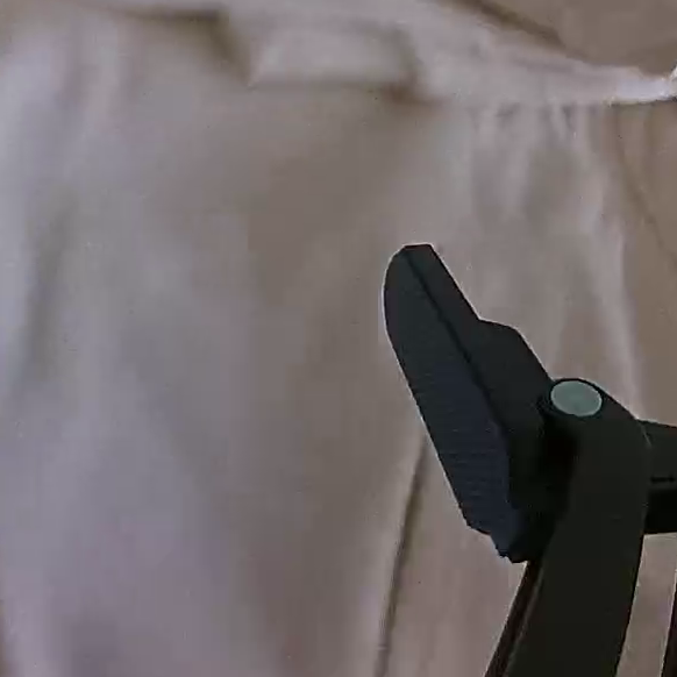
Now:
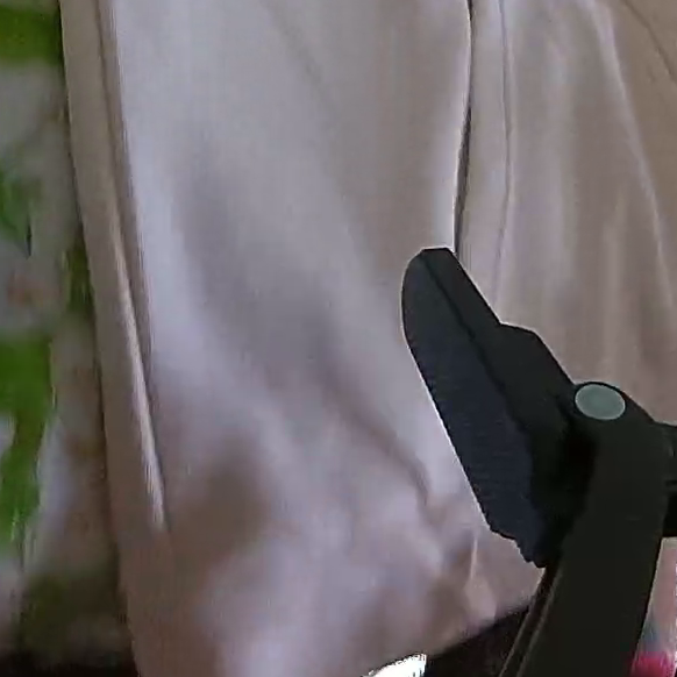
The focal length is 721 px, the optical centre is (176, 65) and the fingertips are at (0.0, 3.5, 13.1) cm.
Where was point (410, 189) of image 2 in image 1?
[330, 584]
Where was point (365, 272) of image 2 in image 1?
out of view
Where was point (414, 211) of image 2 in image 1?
[334, 606]
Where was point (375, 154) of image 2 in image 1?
[287, 571]
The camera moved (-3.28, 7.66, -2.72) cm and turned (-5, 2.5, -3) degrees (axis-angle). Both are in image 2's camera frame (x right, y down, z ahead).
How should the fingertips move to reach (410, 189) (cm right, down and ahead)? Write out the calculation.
Match in image 1: (330, 584)
Lens distortion: too large to triangulate
Estimated depth ≈ 16.4 cm
Right of the camera ≈ 5.6 cm
Down from the camera ≈ 2.9 cm
From the fingertips = (right, down, depth) − fingertips = (5.6, 2.9, 16.4) − (0.0, 3.5, 13.1) = (5.6, -0.6, 3.3) cm
Between the fingers? no
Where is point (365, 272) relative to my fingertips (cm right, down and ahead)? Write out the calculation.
Match in image 1: out of view, so can't triangulate
Estimated depth ≈ 14.8 cm
Right of the camera ≈ 4.1 cm
Down from the camera ≈ 4.5 cm
From the fingertips = (right, down, depth) − fingertips = (4.1, 4.5, 14.8) − (0.0, 3.5, 13.1) = (4.1, 1.0, 1.7) cm
Between the fingers? maybe
